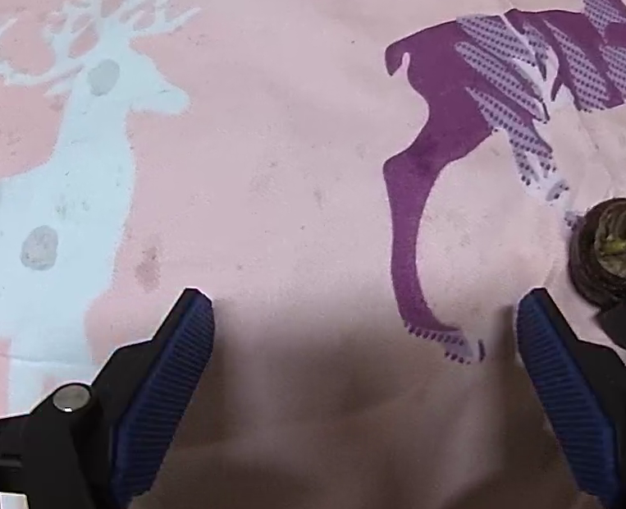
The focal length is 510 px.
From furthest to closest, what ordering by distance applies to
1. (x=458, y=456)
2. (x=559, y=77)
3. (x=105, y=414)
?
(x=559, y=77), (x=458, y=456), (x=105, y=414)

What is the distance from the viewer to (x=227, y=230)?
5.60 inches

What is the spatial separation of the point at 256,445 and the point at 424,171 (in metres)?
0.092

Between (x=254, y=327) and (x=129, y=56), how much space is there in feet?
0.372

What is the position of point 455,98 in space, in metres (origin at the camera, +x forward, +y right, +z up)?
(0.162, 0.049, 0.053)

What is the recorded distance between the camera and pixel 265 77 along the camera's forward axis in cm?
16.5

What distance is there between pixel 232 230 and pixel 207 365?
39 mm

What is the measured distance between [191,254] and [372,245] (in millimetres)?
51

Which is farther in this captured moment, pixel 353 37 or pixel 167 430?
pixel 353 37

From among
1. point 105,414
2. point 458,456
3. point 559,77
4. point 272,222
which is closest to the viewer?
point 105,414

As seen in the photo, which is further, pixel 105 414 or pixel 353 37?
pixel 353 37

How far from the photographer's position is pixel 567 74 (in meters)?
0.171

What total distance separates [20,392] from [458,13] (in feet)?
0.679

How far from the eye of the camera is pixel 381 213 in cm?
14.4

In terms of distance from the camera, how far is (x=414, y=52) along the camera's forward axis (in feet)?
0.562

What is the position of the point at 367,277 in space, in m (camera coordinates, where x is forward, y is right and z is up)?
(0.136, 0.015, -0.006)

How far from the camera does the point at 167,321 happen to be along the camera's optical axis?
10.7 cm

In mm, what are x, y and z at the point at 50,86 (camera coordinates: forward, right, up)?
(166, -102, 59)

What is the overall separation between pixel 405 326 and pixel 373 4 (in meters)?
0.130

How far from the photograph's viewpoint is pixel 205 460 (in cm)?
11.6

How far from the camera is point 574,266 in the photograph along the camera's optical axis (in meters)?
0.133

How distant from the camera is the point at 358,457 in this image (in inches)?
4.56

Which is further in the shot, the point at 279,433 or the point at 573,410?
the point at 279,433
